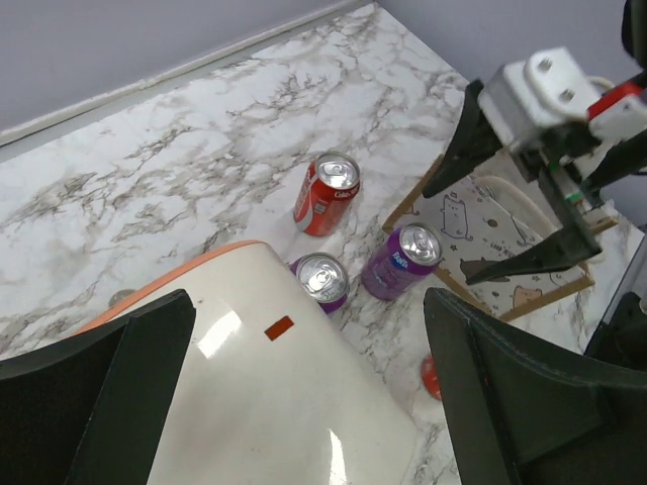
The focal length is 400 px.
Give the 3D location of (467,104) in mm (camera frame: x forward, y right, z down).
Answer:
(276, 98, -100)

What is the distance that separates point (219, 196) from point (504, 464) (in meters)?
0.496

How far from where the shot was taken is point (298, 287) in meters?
0.277

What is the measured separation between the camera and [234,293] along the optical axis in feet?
0.740

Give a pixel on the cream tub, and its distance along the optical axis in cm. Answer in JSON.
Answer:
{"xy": [273, 404], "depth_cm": 20.5}

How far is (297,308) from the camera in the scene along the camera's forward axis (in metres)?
0.253

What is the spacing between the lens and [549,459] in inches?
2.70

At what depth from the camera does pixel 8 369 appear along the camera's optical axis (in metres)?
0.076

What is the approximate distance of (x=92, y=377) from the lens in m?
0.085

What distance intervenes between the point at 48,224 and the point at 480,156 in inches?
18.53

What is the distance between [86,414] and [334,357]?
0.174m

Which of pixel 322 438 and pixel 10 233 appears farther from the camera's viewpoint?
pixel 10 233

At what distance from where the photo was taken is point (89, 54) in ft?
1.645

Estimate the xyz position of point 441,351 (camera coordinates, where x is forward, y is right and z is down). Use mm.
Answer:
(129, 37, 34)

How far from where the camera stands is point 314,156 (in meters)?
0.603

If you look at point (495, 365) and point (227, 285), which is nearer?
point (495, 365)

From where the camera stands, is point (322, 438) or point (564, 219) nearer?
point (322, 438)

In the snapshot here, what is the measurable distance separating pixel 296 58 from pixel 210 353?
0.619m
